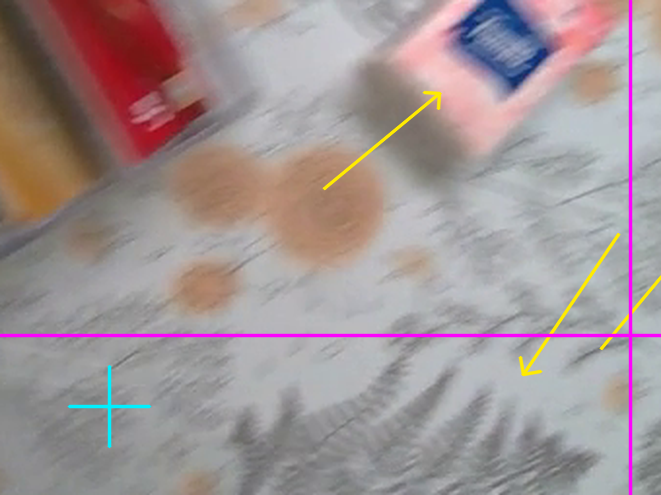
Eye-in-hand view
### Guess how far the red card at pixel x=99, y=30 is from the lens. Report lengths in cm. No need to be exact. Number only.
22

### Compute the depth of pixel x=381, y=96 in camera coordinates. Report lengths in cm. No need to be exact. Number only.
29

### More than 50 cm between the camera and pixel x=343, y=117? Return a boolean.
false

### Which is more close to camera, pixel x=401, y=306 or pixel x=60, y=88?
pixel x=60, y=88

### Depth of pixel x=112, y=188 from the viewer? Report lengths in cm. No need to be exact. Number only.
27

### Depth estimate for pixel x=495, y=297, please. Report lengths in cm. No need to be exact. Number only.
31

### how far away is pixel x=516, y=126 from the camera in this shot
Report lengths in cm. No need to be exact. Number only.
30

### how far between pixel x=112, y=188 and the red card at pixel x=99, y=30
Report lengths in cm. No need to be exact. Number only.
7

